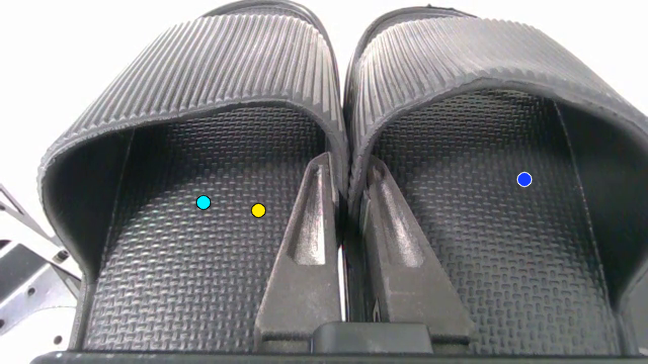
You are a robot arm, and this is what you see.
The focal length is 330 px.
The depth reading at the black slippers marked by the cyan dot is 4.9 inches.
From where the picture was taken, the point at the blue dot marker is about 5.0 inches away.
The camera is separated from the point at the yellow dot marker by 4.7 inches.
